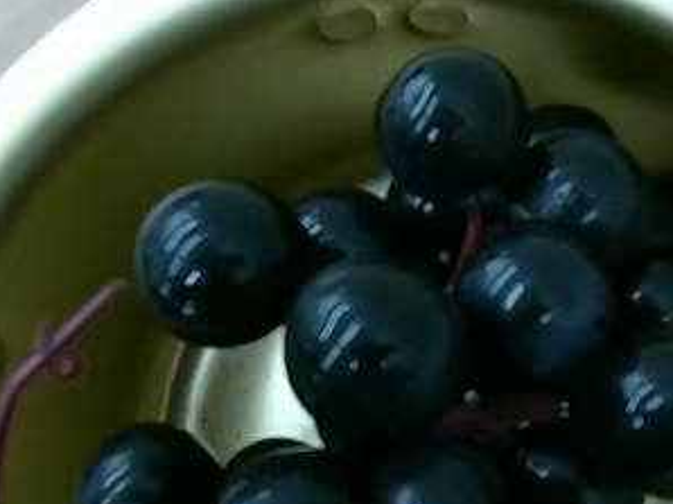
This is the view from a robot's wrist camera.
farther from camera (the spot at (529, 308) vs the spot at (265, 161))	spot at (265, 161)
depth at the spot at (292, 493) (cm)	9.4
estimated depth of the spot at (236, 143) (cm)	15.9
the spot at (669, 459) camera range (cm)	9.5
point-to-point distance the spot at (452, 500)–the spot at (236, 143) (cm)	8.6
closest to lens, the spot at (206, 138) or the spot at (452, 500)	spot at (452, 500)
